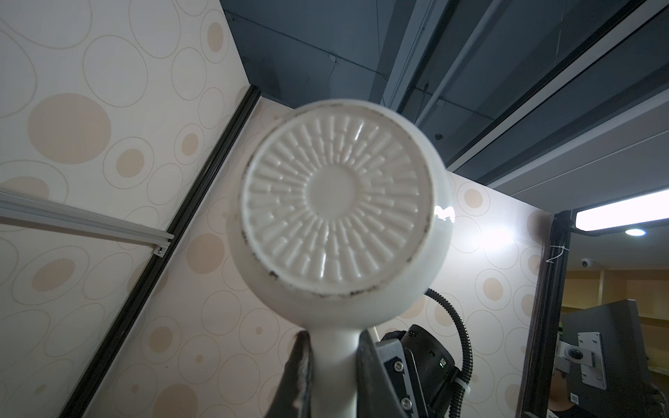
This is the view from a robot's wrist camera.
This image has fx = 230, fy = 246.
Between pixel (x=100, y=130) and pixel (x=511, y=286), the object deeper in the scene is pixel (x=511, y=286).
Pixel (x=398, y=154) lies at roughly 0.09 meters from the camera.
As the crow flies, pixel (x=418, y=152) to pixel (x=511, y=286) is 0.78 meters.
